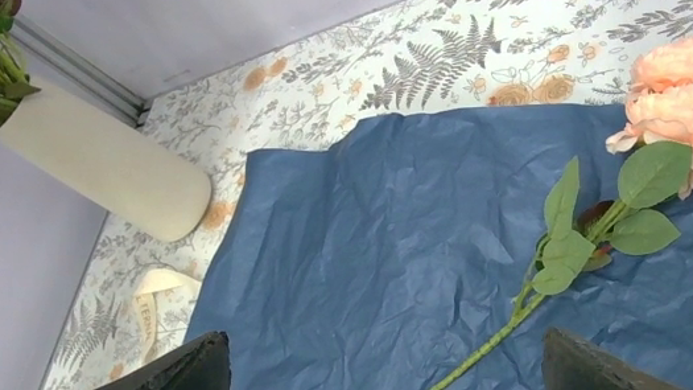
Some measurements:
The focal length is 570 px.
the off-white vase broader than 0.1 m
no
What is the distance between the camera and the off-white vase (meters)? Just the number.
0.584
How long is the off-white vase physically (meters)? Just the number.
0.207
